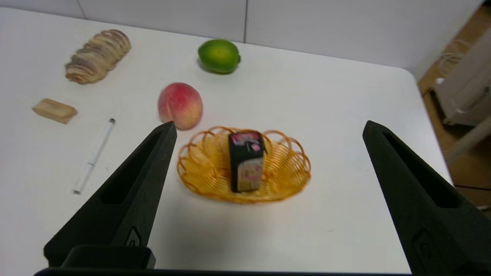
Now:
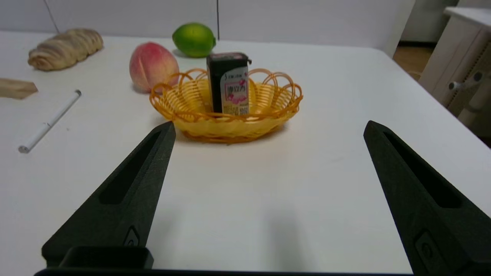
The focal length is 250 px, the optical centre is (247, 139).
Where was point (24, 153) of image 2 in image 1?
[76, 195]
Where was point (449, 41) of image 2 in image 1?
out of view
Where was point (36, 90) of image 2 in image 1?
[76, 113]
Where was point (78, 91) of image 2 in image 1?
[112, 119]
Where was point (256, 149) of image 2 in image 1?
[264, 210]
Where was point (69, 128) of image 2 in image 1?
[108, 167]
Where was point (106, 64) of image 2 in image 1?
[134, 75]
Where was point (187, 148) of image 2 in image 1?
[206, 203]
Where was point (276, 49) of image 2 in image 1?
[303, 62]
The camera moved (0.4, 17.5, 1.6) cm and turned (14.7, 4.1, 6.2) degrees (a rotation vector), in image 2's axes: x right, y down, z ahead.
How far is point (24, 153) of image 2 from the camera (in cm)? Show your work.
Match in image 1: (76, 195)
Lens distortion: small
Corrected for the turn = (76, 195) rotated by (-14.7, -4.1, -6.2) degrees = (39, 297)
Parallax in y = 297 - 153 = 144 px
Pixels from centre = 297 - 139 = 158 px
Depth = (focal length * move down - pixels from centre * move ahead) / parallax = (250 * 17.5 - 158 * 1.6) / 144 = (4375 - 252.8) / 144 = 4122.2 / 144 = 28.6 cm
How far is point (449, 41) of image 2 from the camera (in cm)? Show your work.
Match in image 1: out of view, so can't triangulate
Depth by eye: about 125.3 cm
